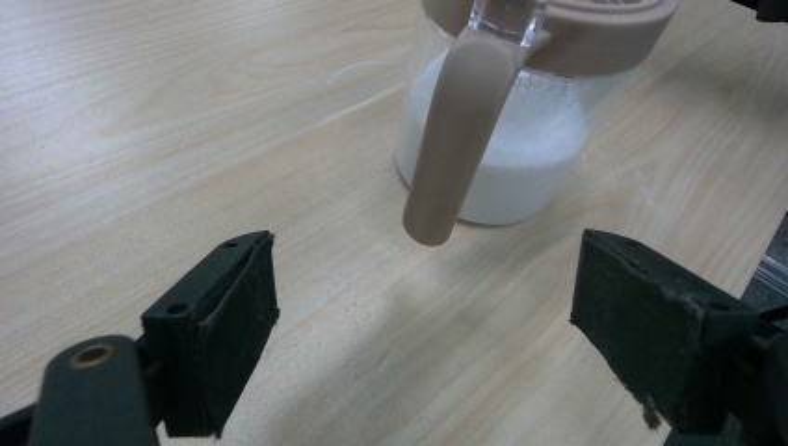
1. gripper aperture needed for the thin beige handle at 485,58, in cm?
1.7 centimeters
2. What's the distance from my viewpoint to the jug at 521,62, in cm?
9.9 centimeters
